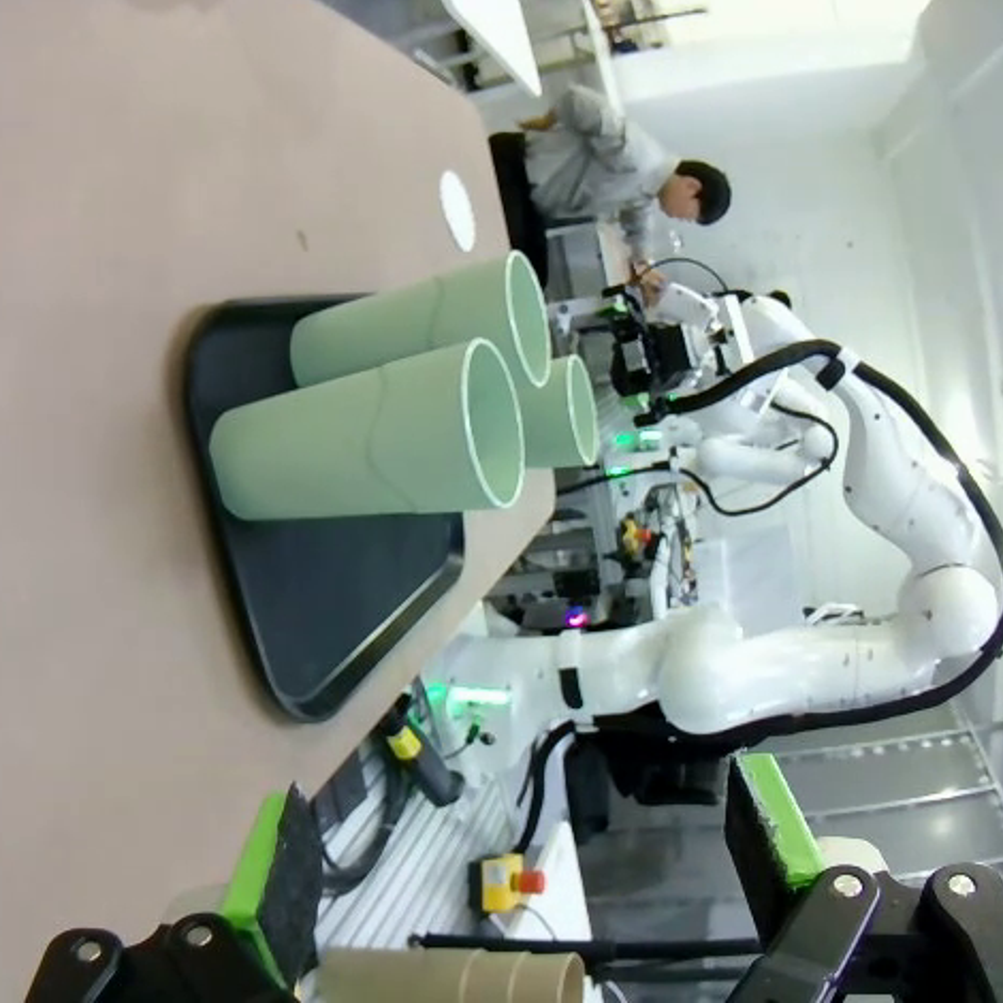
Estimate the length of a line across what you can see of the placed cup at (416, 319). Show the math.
Physical span ≈ 16.1 cm
Endpoints: (304, 319), (545, 319)
Apparent span = 545 − 304 = 241 px
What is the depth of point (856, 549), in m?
5.043
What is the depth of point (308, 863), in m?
0.121
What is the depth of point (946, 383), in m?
4.194
